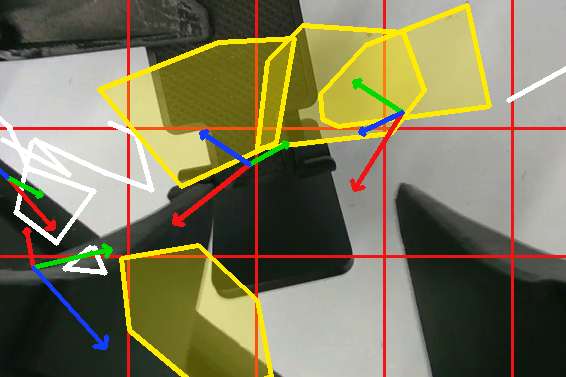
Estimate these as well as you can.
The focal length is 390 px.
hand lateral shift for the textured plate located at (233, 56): left: 3.1 centimetres
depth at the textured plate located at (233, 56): 17.0 centimetres
